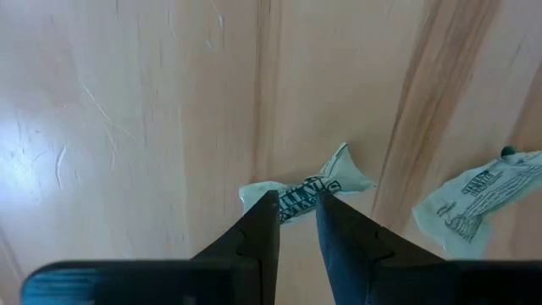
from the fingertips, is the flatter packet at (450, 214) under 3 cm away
nope
